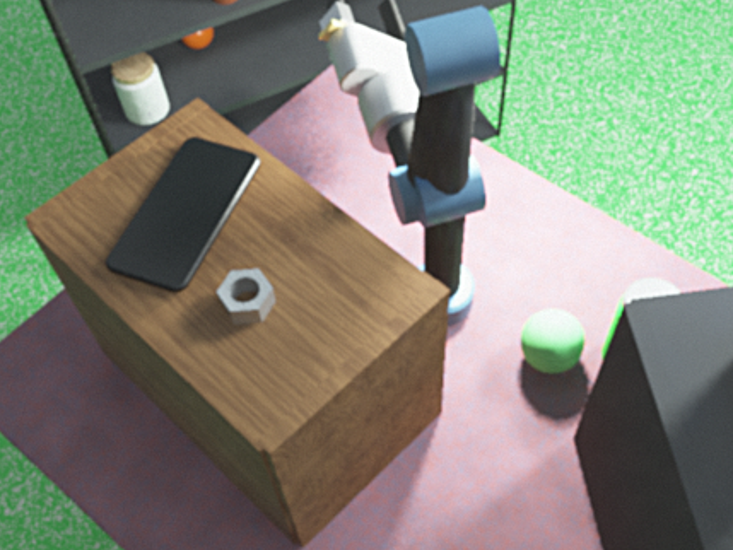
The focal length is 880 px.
> Give me the range from the camera to the ball at pixel (552,340). A rough figure will do.
88 cm
> Depth-wise, which is further back, the phone at pixel (183,214) or the surface at (617,16)?
the surface at (617,16)
> What's the distance from my viewpoint to the surface at (605,470)? A rough figure will do.
78 cm
> camera distance: the surface at (600,427) less than the surface at (639,241)? Answer yes or no.
yes
> How far is the surface at (583,205) from me, looking through this camera? A rough figure will do.
105 cm
